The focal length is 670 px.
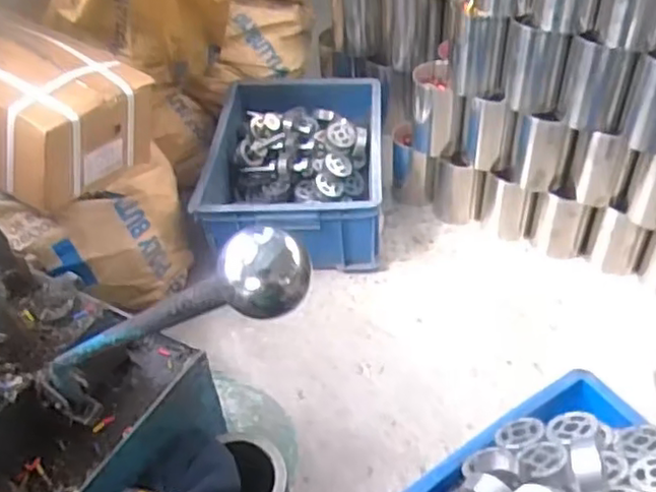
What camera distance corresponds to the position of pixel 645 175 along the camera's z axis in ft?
3.106

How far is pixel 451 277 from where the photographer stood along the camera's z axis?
109.5cm

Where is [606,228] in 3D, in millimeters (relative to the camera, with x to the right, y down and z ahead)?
(429, -27, 1035)

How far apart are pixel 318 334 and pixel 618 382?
0.430 m

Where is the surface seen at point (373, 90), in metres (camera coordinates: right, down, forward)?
(0.085, -0.290, 1.259)

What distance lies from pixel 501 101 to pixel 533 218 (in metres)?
0.206

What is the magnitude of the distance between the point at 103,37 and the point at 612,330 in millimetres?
910

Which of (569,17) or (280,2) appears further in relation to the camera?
(280,2)

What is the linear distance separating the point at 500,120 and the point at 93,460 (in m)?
0.750

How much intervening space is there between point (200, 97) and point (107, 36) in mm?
232

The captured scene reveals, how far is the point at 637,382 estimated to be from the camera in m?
0.925

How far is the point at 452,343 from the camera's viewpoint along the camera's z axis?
100.2cm

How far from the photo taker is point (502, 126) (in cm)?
104.4

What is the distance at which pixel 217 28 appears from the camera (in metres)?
1.133

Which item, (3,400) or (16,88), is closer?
(3,400)

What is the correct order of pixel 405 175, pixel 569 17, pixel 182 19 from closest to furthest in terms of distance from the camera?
pixel 569 17
pixel 182 19
pixel 405 175

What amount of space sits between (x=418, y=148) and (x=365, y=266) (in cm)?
22.4

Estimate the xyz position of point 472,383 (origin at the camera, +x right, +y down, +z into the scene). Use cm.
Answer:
(20.5, 19.5, 95.3)

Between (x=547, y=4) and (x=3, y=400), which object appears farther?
(x=547, y=4)

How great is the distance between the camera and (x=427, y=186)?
1.182 metres

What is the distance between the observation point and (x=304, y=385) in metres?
0.959

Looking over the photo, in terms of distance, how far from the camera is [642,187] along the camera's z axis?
0.965m

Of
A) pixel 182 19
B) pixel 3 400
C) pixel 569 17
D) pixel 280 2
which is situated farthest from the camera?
pixel 280 2
